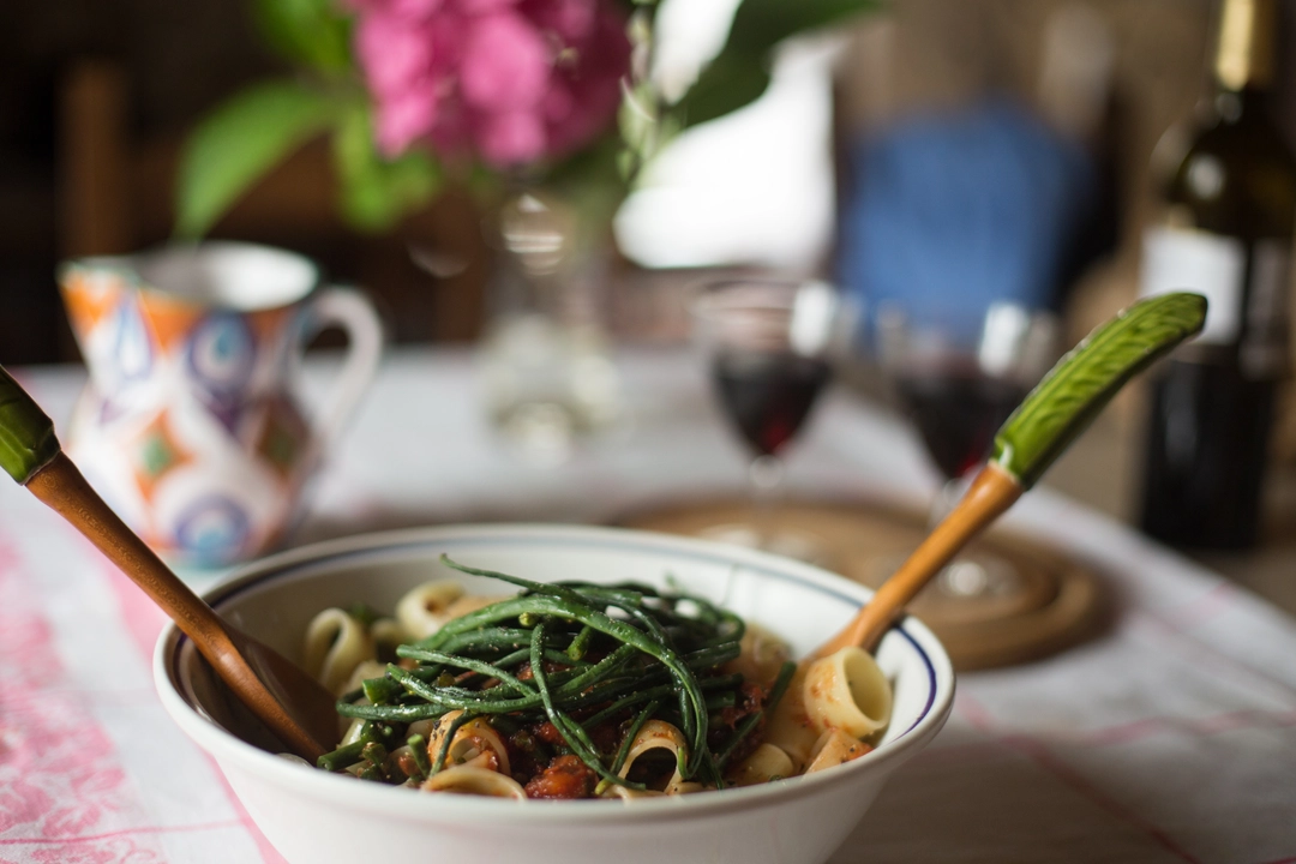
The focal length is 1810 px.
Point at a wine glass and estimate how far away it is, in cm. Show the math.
Position in the image: (965, 401)
Opposite edges: (965, 312), (967, 595)
Span in the image = sqrt((967 - 965)^2 + (595 - 312)^2) = 283 px
True span: about 14.1 cm
Distance from the camera = focal length * true span / span in the image = 1810 * 14.1 / 283 = 90.2 cm
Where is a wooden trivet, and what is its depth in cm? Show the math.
Position in the image: (957, 604)
Opposite edges: (618, 522), (1101, 623)
Span in the image = sqrt((1101 - 618)^2 + (623 - 522)^2) = 493 px
True span: about 24.1 cm
Distance from the camera = focal length * true span / span in the image = 1810 * 24.1 / 493 = 88.5 cm
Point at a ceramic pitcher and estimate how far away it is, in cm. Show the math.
Position in the image: (208, 390)
Opposite edges: (190, 564), (223, 243)
Span in the image = sqrt((223 - 190)^2 + (564 - 243)^2) = 323 px
True span: about 14.9 cm
Distance from the camera = focal length * true span / span in the image = 1810 * 14.9 / 323 = 83.5 cm
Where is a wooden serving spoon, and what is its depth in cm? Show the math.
Position in the image: (1007, 475)
Opposite edges: (771, 736), (1179, 293)
Span in the image = sqrt((1179 - 771)^2 + (736 - 293)^2) = 602 px
True span: about 21.3 cm
Distance from the camera = focal length * true span / span in the image = 1810 * 21.3 / 602 = 64.0 cm
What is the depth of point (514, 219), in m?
1.065
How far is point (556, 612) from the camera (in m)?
0.621
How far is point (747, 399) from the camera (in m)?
0.922
